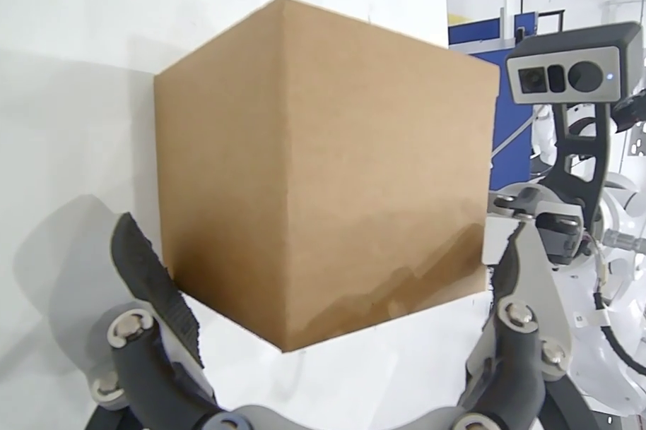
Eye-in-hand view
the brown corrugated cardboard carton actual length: 0.12 m
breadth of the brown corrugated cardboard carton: 0.09 m
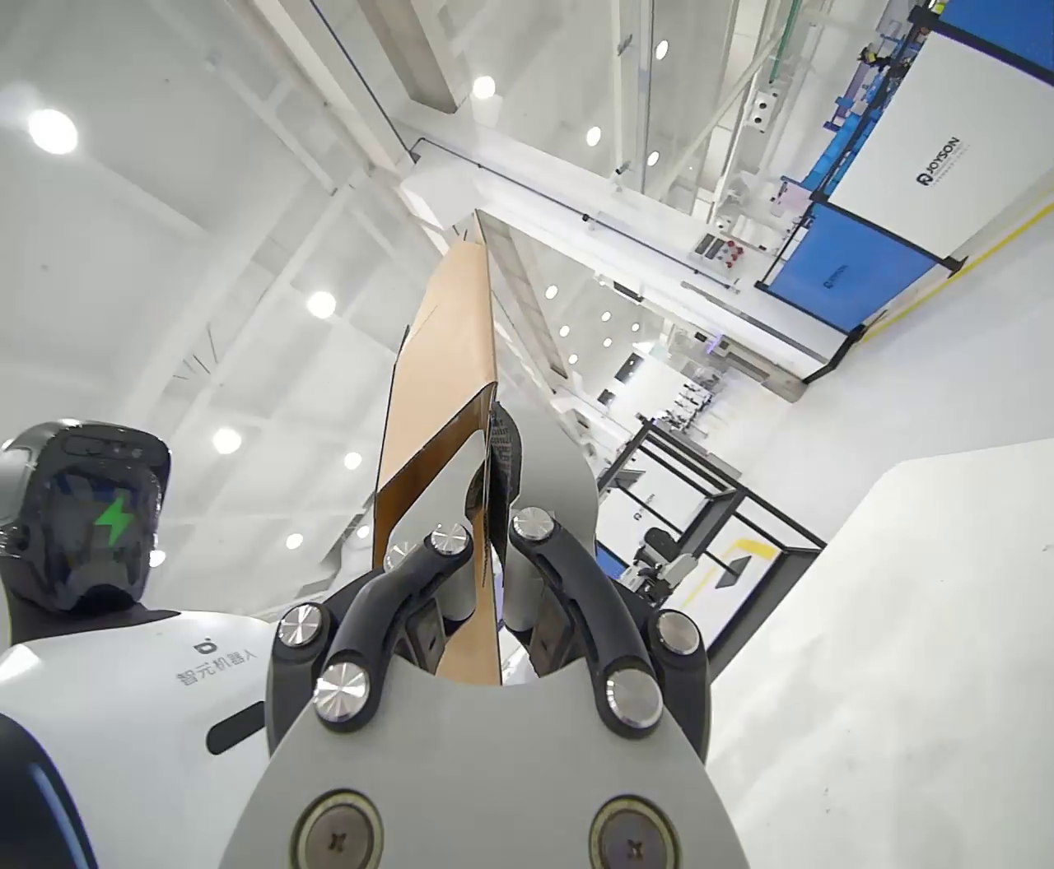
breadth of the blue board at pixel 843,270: 0.91 m
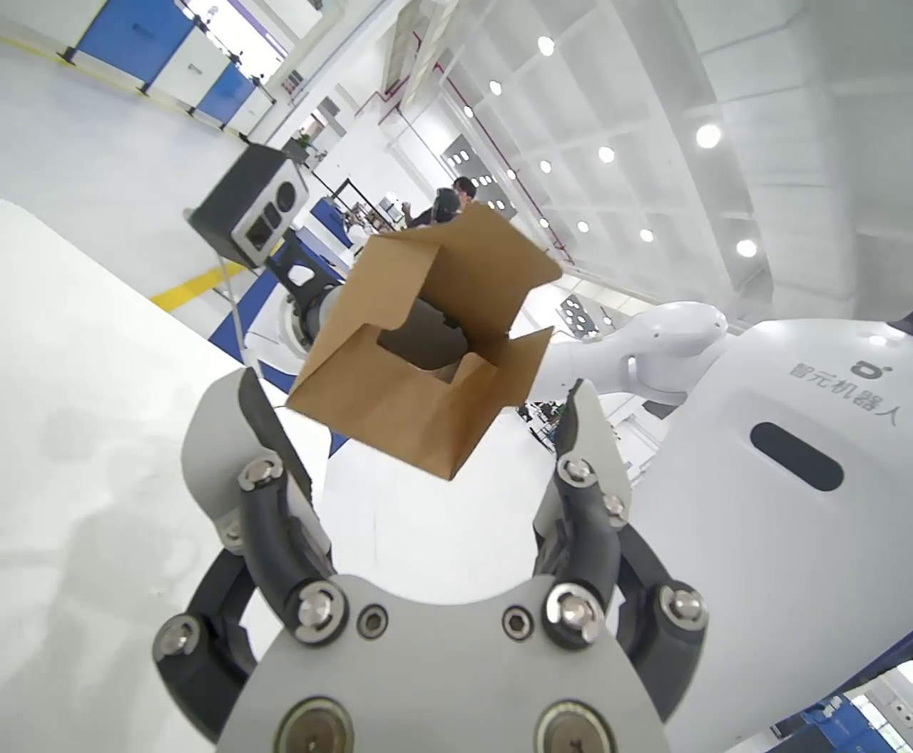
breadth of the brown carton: 0.08 m
